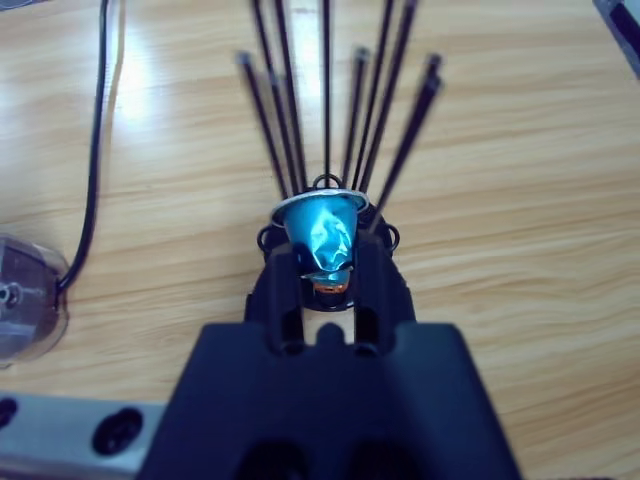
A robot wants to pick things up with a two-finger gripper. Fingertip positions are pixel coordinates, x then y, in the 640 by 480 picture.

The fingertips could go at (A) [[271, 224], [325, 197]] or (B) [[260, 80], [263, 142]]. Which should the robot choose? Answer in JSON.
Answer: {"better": "B", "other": "slips"}

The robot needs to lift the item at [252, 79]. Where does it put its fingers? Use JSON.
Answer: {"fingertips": [[250, 136], [283, 128]]}

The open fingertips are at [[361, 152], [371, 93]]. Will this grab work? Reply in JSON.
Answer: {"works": false, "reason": "blocked"}

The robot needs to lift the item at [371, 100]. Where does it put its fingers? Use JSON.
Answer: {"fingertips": [[335, 143], [396, 100]]}

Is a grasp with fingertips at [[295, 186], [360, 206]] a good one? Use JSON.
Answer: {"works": false, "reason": "misses"}

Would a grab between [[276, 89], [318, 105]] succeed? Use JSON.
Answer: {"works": false, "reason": "misses"}

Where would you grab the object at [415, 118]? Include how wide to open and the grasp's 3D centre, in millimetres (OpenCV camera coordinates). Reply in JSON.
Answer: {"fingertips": [[370, 141], [432, 162]], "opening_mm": 28, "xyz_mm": [31, -44, 127]}

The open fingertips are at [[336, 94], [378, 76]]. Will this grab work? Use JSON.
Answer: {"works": true}

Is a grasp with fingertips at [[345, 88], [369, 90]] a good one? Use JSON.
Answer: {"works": true}

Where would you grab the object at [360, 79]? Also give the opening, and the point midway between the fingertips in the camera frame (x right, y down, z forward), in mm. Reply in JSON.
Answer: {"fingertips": [[338, 105], [371, 95]], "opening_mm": 34, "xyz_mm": [26, -146, 283]}

